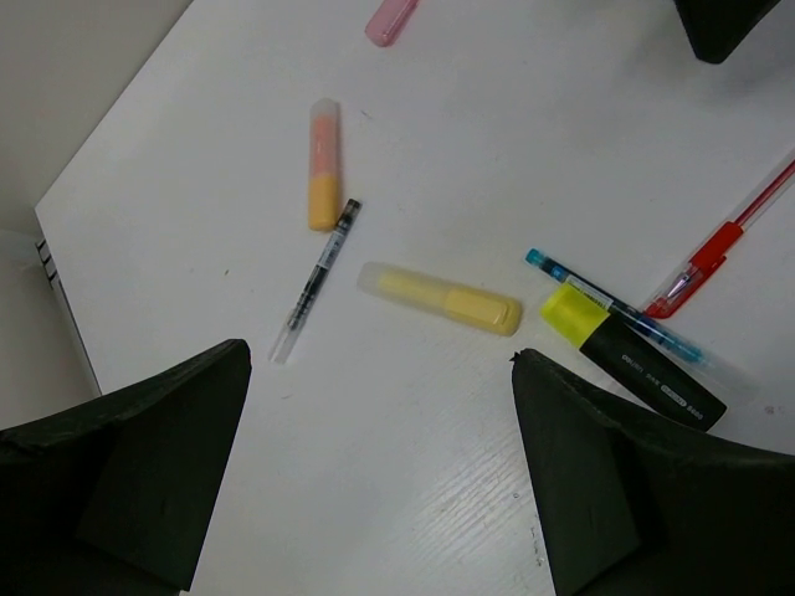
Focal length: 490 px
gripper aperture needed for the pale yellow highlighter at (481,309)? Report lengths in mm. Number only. 23
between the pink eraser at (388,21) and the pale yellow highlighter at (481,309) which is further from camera pink eraser
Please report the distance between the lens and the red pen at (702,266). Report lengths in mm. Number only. 264
